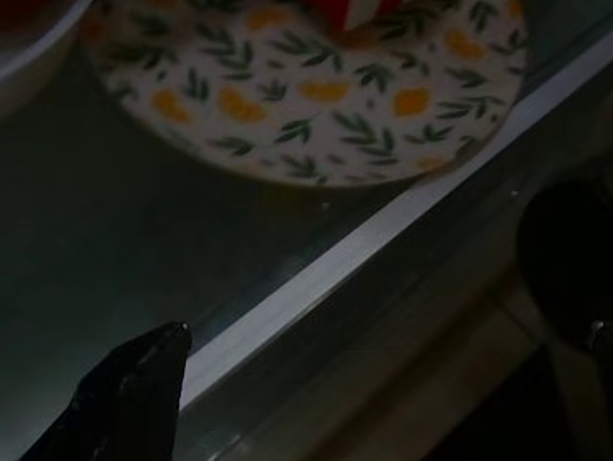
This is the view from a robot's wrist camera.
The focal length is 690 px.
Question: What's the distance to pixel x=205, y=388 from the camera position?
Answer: In camera coordinates, pixel x=205, y=388 has a depth of 21 centimetres.

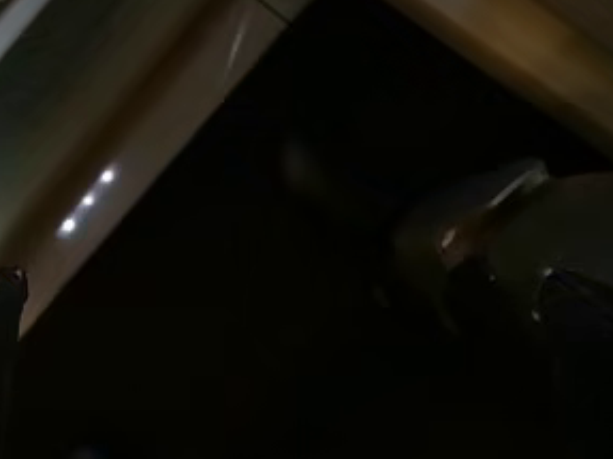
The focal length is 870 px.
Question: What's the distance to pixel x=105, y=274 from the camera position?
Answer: In camera coordinates, pixel x=105, y=274 has a depth of 68 centimetres.

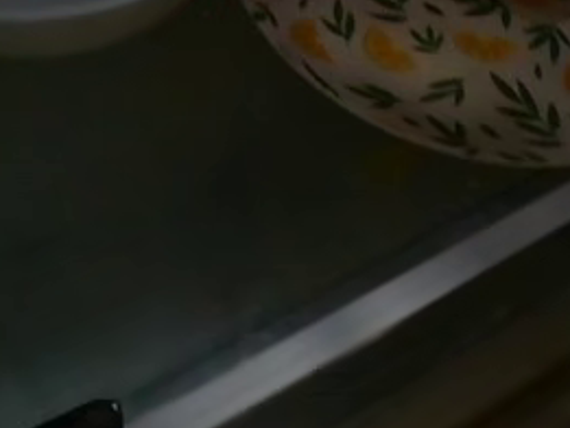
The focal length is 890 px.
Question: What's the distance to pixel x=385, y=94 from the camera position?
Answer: In camera coordinates, pixel x=385, y=94 has a depth of 28 centimetres.

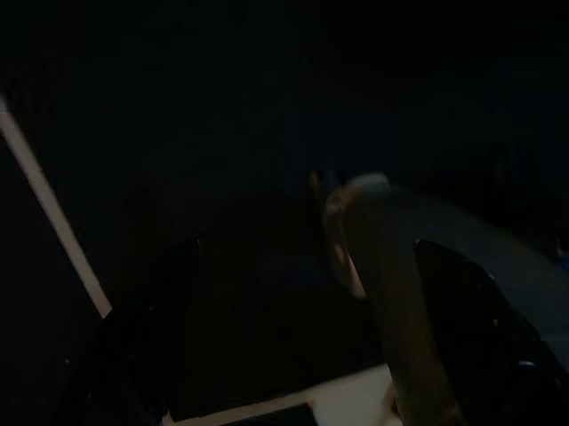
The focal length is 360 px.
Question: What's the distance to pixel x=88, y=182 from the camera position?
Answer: In camera coordinates, pixel x=88, y=182 has a depth of 59 centimetres.

